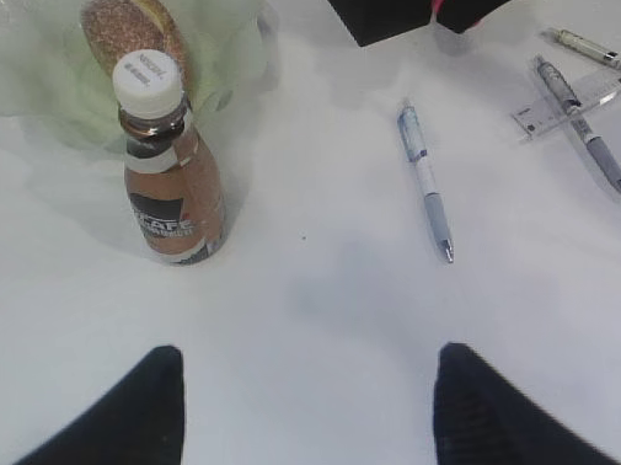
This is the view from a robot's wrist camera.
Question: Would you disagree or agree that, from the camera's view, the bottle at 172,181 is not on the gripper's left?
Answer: disagree

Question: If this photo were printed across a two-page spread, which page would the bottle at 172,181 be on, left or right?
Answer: left

